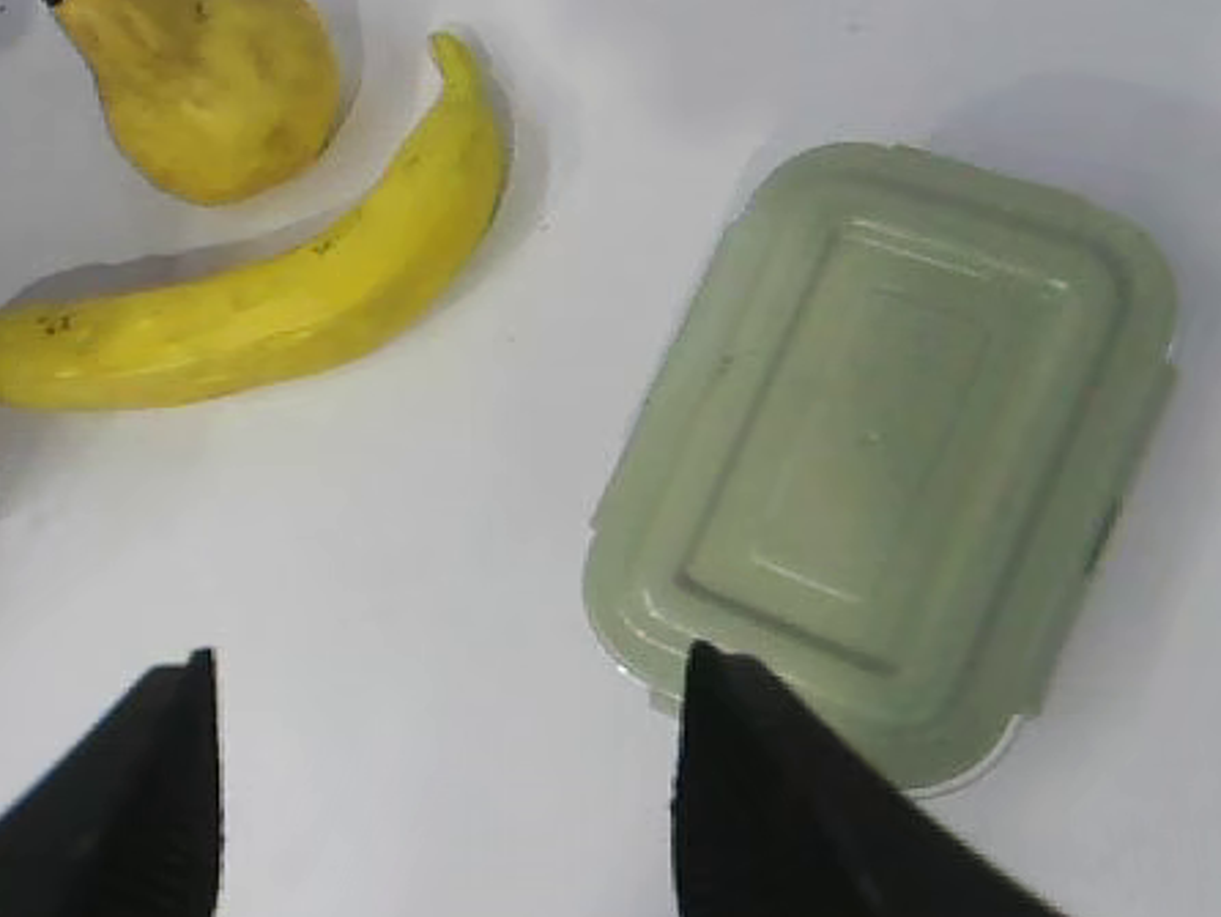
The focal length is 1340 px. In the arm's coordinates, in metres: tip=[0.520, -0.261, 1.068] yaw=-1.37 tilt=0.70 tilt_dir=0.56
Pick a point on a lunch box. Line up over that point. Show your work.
Lunch box: at (882, 458)
Spot straight below the gripper: (699, 764)
Gap right in the picture ≈ 0.051 m
Gap up in the picture ≈ 0.068 m
Picture right, in the arm's axes = (cos(yaw), sin(yaw)) = (cos(-1.37), sin(-1.37)) = (0.199, -0.980)
Picture up, in the arm's axes = (-sin(yaw), cos(yaw)) = (0.980, 0.199)
Move = gap right × picture right + gap up × picture up = 0.051 × (0.199, -0.980) + 0.068 × (0.980, 0.199) = (0.077, -0.036) m
Goal = tip + move = (0.520, -0.261) + (0.077, -0.036) = (0.597, -0.297) m
Distance to move = √(0.077² + (-0.036)²) = 0.085 m
Lined up before the move (within 0.02 m)? 0.085 ≥ 0.02, so no
